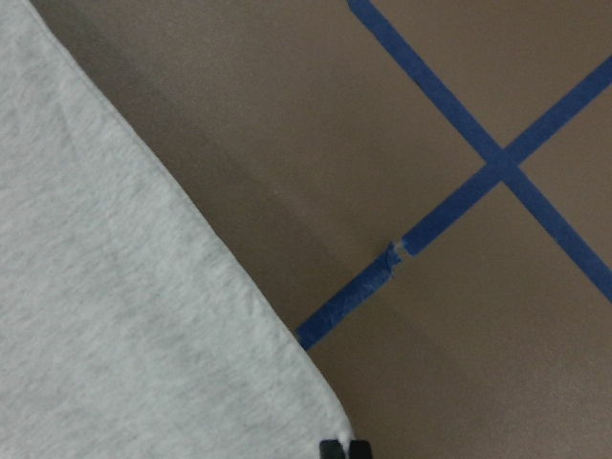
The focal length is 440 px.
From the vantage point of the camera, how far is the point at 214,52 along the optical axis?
0.204 metres

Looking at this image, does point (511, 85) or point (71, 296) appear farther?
point (511, 85)

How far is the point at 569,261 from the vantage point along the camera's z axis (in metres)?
0.196

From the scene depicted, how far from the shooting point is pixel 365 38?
207 mm

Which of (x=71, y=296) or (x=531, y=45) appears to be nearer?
(x=71, y=296)

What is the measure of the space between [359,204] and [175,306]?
0.089m

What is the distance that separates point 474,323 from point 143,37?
19.7cm

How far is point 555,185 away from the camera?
20.0 centimetres

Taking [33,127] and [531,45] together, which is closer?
[33,127]

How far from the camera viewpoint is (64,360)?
0.581 ft

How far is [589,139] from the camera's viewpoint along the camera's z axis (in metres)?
0.203

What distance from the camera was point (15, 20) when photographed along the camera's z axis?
191 millimetres

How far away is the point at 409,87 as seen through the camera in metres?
0.204

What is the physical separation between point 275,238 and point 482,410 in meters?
0.114

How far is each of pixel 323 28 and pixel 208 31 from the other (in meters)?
0.053

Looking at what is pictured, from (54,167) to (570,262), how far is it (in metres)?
0.227

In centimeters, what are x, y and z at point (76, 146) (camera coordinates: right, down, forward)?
(-9.8, -3.4, 18.7)

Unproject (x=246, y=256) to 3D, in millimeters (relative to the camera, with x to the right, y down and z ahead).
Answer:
(-26, 12, 192)

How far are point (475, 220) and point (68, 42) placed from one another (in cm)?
20.2

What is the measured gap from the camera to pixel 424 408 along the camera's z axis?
0.611 feet

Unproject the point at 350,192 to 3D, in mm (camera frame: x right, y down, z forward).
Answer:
(19, -16, 197)
